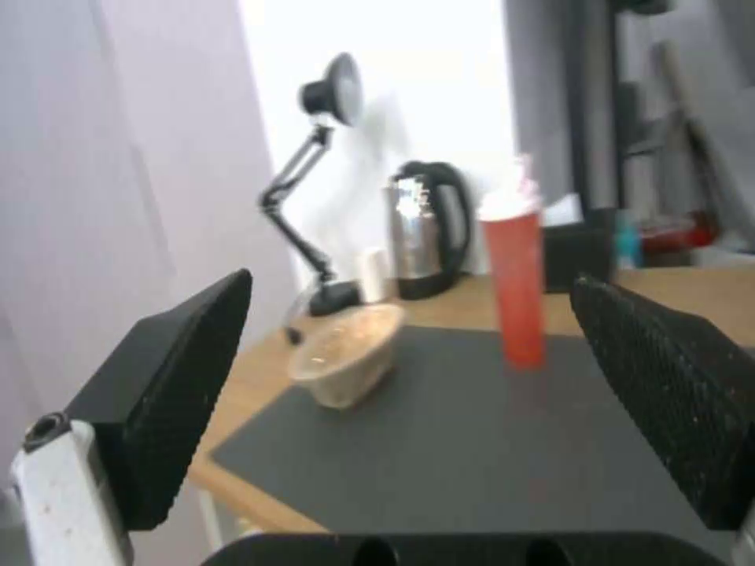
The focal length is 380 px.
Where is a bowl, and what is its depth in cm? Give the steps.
Location: (366, 352)
Edges: (310, 392), (397, 305)
Apparent size = √((397 − 310)² + (392 − 305)²) = 123 px
Physical size ≈ 19.3 cm
Depth = focal length × physical size ÷ apparent size = 380 × 19.3 ÷ 123 = 59.6 cm
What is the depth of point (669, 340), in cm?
8.3
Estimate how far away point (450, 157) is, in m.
0.935
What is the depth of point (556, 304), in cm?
69.9
